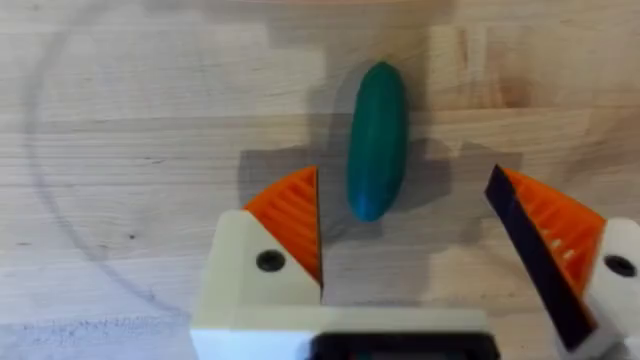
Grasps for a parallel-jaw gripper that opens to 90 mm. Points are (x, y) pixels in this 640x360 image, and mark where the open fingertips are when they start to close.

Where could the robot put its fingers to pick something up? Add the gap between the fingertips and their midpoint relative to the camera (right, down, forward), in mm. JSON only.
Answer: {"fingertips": [[326, 137], [417, 140]], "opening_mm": 52, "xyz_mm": [31, -25, 204]}

